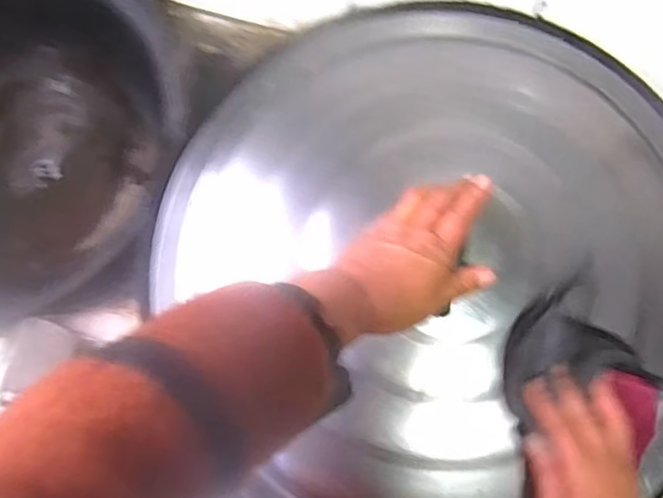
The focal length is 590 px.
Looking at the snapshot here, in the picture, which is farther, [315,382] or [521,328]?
[521,328]

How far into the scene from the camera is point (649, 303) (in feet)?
1.61

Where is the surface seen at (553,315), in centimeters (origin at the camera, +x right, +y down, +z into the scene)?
(17.6, 5.3, 44.8)

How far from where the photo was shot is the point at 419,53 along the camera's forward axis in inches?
22.80

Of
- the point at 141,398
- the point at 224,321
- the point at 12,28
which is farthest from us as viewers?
the point at 12,28

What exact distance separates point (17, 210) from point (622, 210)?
68.6cm

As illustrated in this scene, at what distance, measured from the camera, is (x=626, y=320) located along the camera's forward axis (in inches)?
19.14

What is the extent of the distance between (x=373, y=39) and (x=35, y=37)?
40.5 cm

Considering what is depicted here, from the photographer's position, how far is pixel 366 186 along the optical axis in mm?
530

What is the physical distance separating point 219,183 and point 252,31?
20.1cm

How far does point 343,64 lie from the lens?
58.7 centimetres

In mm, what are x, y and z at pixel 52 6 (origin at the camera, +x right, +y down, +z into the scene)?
(-312, -272, 719)

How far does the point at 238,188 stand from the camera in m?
0.56

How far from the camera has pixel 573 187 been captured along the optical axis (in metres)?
0.50

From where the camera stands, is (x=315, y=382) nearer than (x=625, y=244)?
Yes

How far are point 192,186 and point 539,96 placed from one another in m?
0.34

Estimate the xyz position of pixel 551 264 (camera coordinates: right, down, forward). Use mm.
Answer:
(188, 14, 485)

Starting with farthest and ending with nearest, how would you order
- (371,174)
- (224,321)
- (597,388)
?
(371,174)
(597,388)
(224,321)

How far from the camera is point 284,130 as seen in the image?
576mm

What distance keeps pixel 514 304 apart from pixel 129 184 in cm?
46.2

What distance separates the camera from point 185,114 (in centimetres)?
62.4

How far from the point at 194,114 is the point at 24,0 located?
0.864ft

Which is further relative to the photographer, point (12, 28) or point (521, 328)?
point (12, 28)
